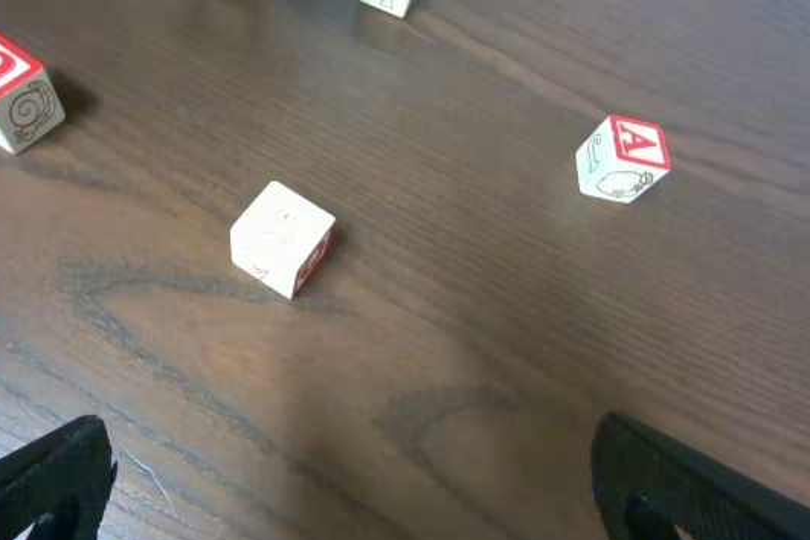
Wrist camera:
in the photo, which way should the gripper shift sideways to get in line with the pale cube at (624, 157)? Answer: right
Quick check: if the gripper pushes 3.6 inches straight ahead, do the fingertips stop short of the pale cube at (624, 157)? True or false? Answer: true
